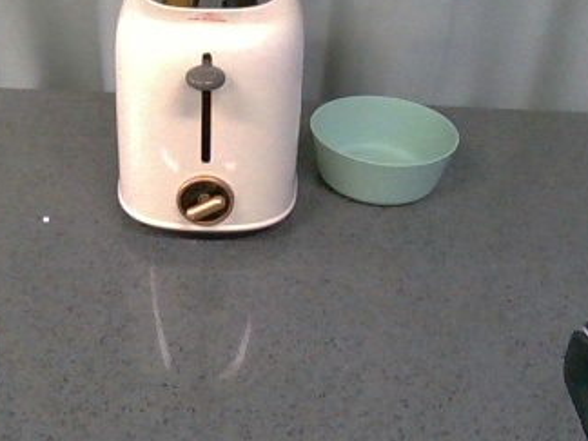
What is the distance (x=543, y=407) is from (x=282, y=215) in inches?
8.27

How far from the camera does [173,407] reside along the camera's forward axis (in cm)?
39.9

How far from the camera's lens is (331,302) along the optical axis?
0.49 m

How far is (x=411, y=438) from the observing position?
0.40 metres

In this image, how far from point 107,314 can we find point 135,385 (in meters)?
0.07

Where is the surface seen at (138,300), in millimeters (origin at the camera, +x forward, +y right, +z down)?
(471, -103, 53)

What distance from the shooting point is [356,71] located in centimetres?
75.0

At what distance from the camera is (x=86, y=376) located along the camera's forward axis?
16.16 inches

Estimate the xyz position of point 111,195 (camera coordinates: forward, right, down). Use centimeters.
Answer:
(57.4, -14.8, -2.0)

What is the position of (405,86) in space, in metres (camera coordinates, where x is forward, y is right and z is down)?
(0.749, 0.111, -0.137)

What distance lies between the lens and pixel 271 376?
425 millimetres

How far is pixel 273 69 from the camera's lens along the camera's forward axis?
1.498ft

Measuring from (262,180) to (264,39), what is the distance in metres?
0.10

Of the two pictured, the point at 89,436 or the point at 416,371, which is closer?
the point at 89,436

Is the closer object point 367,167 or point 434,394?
point 434,394

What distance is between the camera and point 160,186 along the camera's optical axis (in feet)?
1.62

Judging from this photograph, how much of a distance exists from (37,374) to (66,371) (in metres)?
0.02

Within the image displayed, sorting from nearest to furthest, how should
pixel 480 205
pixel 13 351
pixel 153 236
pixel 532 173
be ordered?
pixel 13 351
pixel 153 236
pixel 480 205
pixel 532 173

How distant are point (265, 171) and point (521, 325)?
0.631ft

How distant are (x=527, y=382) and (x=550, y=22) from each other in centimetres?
42.2

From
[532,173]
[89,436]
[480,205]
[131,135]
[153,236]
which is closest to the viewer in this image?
[89,436]

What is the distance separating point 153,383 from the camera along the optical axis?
1.351 feet

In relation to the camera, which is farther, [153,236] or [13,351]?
[153,236]
